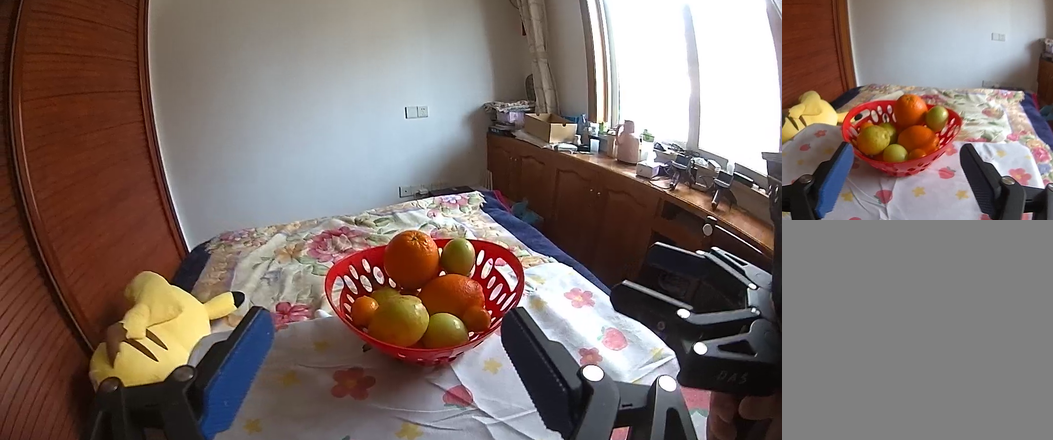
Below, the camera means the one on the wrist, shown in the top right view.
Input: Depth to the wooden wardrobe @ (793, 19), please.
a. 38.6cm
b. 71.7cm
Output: b.
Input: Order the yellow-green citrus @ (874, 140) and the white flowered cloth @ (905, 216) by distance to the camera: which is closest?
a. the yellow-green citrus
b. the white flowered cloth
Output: b.
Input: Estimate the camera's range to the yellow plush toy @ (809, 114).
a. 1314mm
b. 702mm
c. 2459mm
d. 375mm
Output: b.
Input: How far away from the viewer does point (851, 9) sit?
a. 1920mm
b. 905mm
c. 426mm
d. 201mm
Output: a.
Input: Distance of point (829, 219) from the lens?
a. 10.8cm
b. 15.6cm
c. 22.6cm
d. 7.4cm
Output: c.
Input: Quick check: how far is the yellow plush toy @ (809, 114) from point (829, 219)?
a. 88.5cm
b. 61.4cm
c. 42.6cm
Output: b.
